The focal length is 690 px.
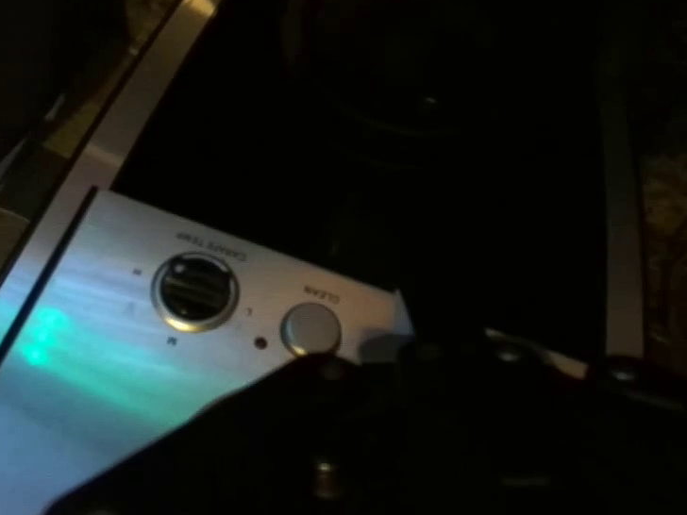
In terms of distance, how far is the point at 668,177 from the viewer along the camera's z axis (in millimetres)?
444

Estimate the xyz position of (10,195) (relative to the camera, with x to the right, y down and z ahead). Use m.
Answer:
(-0.187, -0.035, 0.378)

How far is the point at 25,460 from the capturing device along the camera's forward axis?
5.59 inches

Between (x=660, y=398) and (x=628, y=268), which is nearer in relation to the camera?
(x=660, y=398)

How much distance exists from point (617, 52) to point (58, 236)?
0.864 ft

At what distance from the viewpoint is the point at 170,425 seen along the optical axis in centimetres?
14.8

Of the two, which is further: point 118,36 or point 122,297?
point 118,36

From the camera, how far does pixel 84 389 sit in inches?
5.84

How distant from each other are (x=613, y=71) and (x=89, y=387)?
283 millimetres

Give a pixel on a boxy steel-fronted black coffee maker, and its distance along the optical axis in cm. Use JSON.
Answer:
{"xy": [257, 286], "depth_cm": 16.4}

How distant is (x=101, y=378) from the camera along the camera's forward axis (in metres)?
0.149

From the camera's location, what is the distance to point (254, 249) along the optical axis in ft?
0.553

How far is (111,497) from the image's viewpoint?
0.289 ft

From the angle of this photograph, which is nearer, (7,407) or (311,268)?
(7,407)

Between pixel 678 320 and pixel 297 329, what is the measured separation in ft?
1.342

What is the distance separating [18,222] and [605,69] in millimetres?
315

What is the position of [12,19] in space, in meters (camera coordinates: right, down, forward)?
(-0.167, -0.120, 0.339)

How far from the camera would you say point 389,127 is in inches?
15.34
